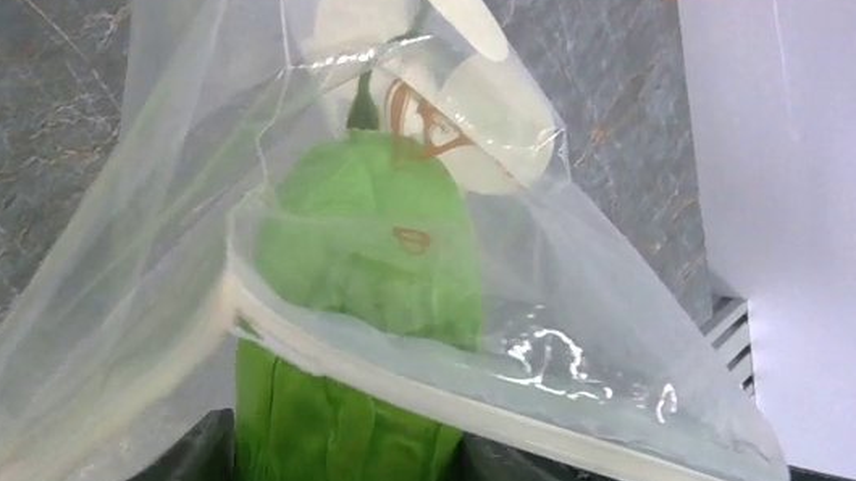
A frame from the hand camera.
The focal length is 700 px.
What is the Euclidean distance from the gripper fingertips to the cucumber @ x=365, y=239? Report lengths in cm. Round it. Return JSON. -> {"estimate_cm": 4}
